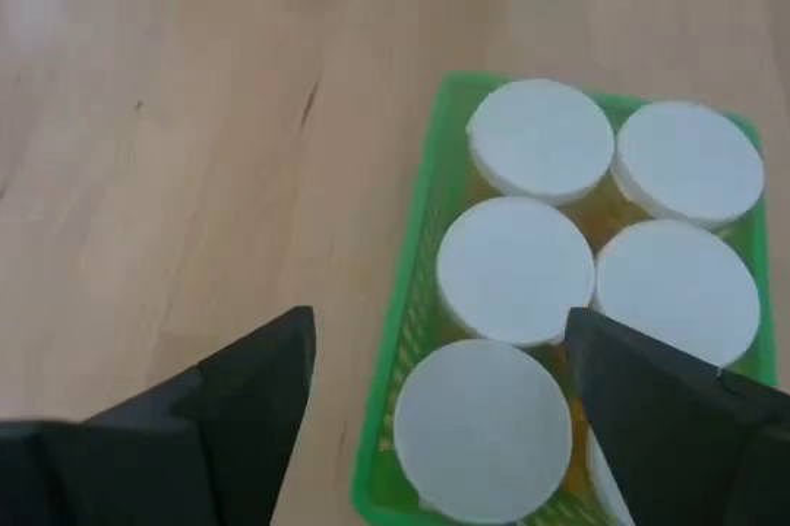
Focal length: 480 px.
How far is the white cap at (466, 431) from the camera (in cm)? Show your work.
Physical span ≈ 4.5 cm
Opposite edges: (394, 431), (571, 431)
Apparent span = 571 - 394 = 177 px
Depth = focal length · physical span / apparent span = 480 · 4.5 / 177 = 12.2 cm
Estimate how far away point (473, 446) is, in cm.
11.9
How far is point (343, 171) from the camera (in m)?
0.227
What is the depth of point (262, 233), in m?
0.216
